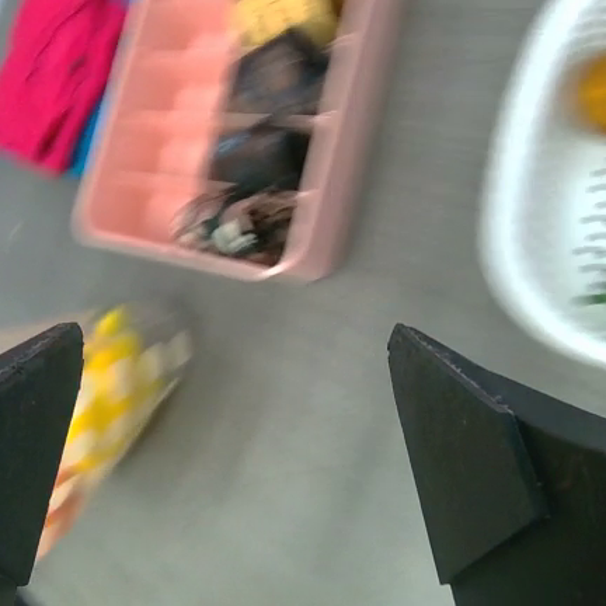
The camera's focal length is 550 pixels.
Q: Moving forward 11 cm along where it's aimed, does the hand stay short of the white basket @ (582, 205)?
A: Yes
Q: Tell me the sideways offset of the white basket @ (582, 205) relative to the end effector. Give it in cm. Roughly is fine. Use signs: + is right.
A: 23
